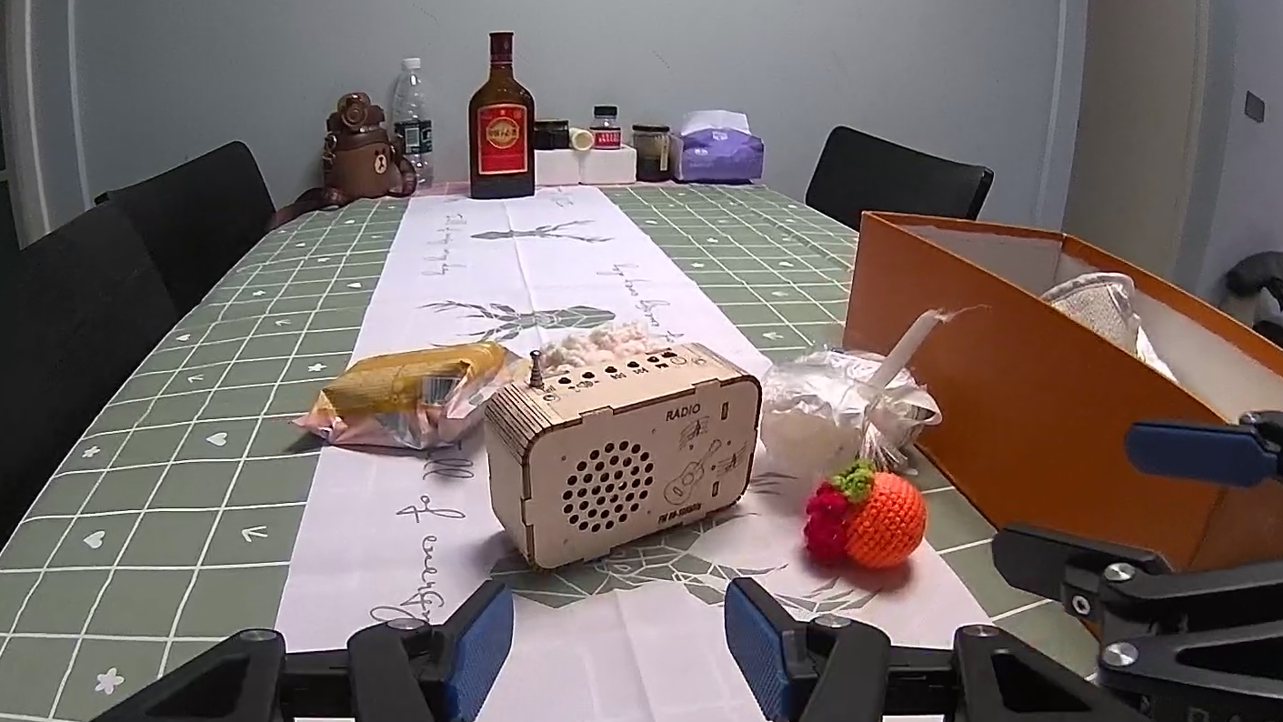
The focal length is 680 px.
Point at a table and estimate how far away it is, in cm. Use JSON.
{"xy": [160, 408], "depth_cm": 39.8}
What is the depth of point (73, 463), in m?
0.34
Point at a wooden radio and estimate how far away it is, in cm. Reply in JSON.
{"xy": [624, 454], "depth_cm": 27.1}
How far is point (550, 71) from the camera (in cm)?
103.3
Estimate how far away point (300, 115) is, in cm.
96.9
